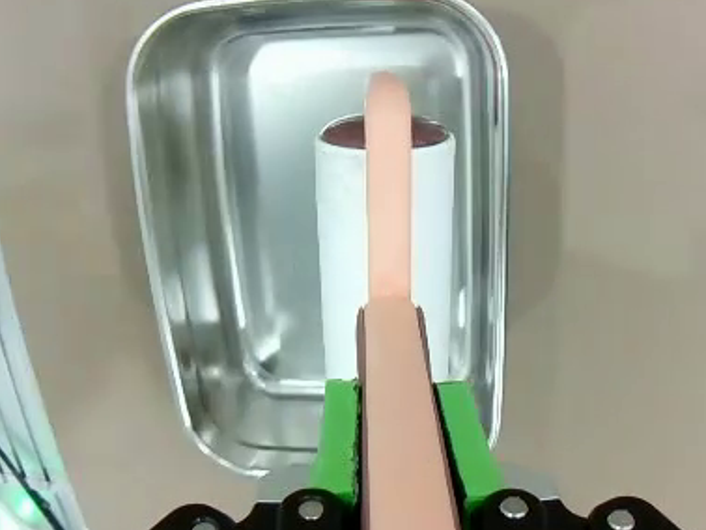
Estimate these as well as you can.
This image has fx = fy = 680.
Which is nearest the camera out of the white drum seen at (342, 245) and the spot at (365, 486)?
The spot at (365, 486)
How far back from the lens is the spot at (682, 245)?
26.6 cm
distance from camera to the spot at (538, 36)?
24.8 cm
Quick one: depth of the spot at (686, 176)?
25.6 cm
